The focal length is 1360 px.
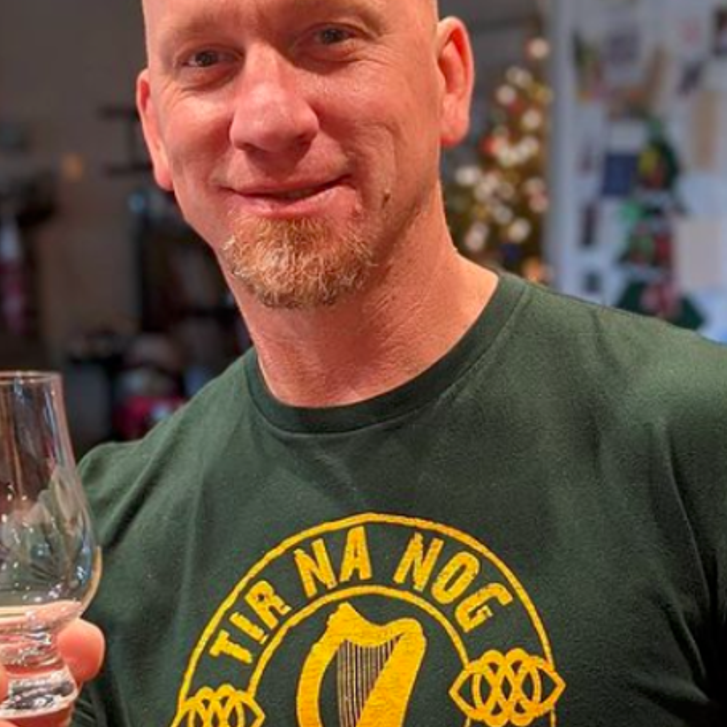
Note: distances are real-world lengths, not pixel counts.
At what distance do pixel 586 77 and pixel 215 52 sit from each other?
8.00ft

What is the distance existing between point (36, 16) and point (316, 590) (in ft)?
24.8

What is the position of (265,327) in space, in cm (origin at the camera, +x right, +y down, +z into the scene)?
(-8, -3, 106)

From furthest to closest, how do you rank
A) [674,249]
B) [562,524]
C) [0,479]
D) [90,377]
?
[90,377]
[674,249]
[562,524]
[0,479]

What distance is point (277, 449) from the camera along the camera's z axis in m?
1.06

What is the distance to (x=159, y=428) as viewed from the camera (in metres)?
1.20

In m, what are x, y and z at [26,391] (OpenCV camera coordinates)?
(-0.20, 0.02, 0.83)

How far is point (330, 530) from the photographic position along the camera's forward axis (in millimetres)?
1012

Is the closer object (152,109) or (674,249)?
(152,109)

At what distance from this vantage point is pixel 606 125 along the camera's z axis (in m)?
3.26

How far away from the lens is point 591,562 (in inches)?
37.4

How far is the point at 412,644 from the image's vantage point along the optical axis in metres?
0.97

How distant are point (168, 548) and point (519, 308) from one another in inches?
13.2

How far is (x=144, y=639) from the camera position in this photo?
1067 mm

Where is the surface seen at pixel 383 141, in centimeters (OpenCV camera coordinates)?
(1, -16, 100)

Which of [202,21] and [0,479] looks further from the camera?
[202,21]

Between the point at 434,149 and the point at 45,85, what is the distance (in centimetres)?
738

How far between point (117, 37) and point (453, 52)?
24.0ft

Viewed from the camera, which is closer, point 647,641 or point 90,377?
point 647,641

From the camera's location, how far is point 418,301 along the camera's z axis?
104 cm

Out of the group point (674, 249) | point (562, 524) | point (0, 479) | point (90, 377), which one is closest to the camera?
point (0, 479)

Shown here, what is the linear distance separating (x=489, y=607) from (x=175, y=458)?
32cm

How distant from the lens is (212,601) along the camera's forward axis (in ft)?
3.39
